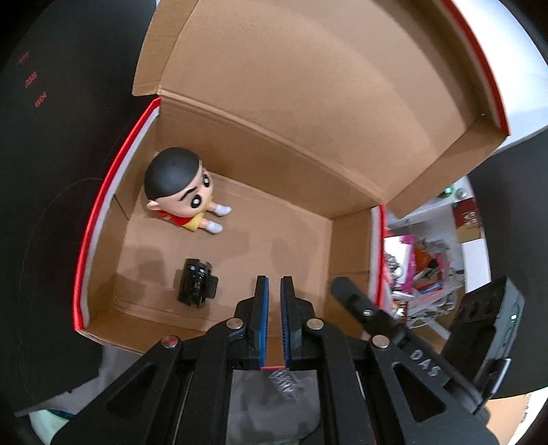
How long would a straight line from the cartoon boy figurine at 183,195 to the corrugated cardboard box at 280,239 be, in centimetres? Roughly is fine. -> 17cm.
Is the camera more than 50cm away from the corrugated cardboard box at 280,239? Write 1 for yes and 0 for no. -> 0
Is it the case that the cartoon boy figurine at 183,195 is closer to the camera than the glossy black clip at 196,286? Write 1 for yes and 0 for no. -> 1
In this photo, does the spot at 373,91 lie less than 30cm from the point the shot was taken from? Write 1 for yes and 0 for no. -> 1
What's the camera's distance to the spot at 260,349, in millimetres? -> 70mm.
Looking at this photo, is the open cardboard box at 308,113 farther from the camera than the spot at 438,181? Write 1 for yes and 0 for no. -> 0
